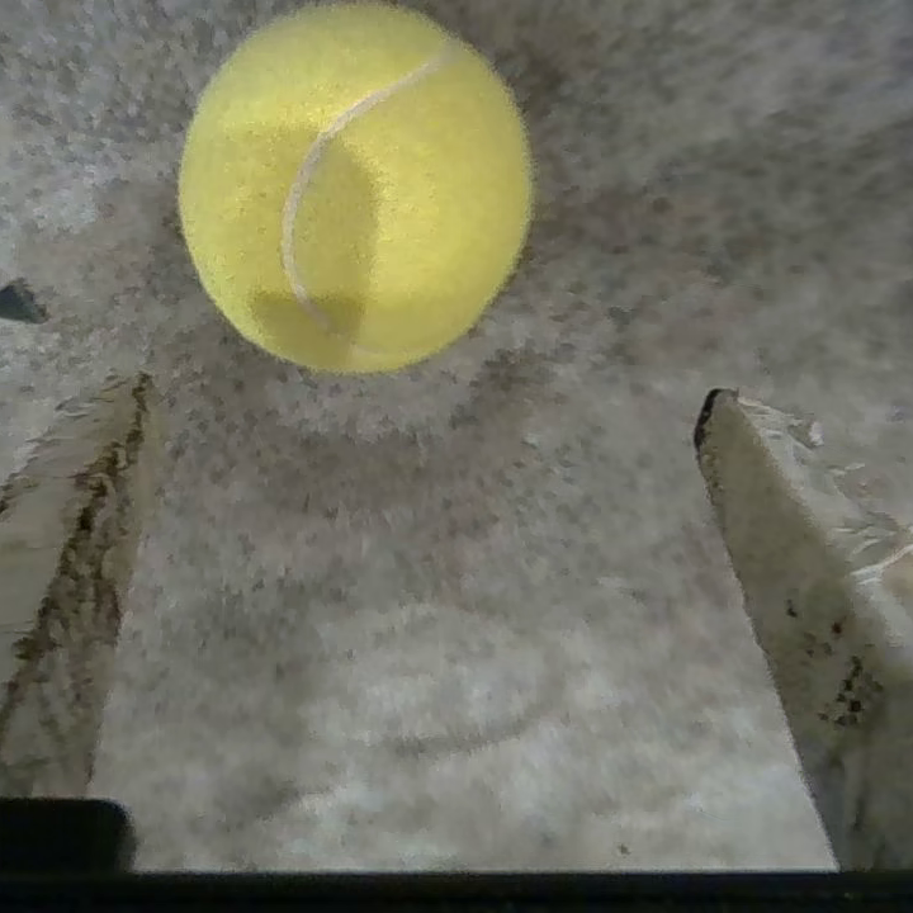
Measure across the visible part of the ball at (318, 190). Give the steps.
Physical size ≈ 6.4 cm
Edges: (177, 200), (531, 176)
Size in the image = √((531 − 177)² + (200 − 176)²) = 355 px
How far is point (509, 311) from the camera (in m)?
0.199
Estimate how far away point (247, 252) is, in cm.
14.5
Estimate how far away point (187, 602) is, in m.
0.254
